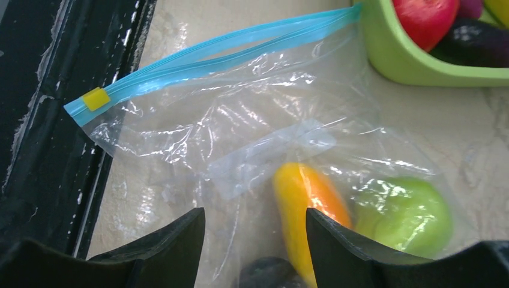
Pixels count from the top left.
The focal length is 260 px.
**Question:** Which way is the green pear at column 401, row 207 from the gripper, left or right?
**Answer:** Right

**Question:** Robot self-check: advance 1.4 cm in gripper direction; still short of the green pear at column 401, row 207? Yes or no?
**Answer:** Yes

